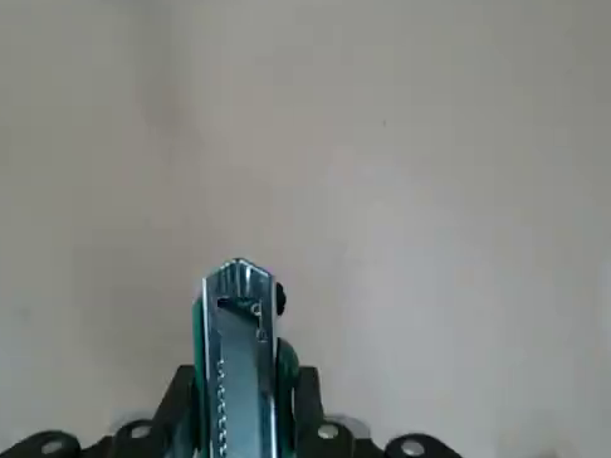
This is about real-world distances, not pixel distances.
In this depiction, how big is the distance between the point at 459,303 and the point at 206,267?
0.252m

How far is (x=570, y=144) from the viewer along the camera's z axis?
44.0 centimetres

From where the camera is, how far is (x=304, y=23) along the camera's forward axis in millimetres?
394

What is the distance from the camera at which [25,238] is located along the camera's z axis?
1.473 ft

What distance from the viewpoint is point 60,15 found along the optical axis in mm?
382

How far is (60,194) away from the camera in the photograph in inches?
17.14

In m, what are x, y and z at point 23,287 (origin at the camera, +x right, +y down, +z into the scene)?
(-0.282, 0.058, 0.467)

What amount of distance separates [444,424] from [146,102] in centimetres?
45.9

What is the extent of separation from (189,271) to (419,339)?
243 millimetres

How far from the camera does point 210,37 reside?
39.4 cm

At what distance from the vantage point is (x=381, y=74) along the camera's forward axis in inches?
16.19

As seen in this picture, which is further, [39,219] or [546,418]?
[546,418]

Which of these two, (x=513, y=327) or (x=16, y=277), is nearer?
(x=16, y=277)

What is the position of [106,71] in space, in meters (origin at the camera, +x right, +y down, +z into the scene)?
(-0.167, -0.132, 0.399)

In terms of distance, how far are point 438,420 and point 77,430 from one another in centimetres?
40.7

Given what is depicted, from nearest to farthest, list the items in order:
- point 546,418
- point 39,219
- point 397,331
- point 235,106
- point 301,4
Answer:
point 301,4
point 235,106
point 39,219
point 397,331
point 546,418

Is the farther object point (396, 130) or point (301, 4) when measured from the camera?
point (396, 130)

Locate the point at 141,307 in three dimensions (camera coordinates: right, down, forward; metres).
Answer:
(-0.165, 0.079, 0.481)

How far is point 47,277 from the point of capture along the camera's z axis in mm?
465

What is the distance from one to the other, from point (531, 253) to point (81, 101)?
17.08 inches

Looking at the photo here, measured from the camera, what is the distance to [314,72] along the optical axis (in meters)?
0.408

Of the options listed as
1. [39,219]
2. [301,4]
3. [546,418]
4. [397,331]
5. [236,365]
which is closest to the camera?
[236,365]

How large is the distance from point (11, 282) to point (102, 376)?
0.136m
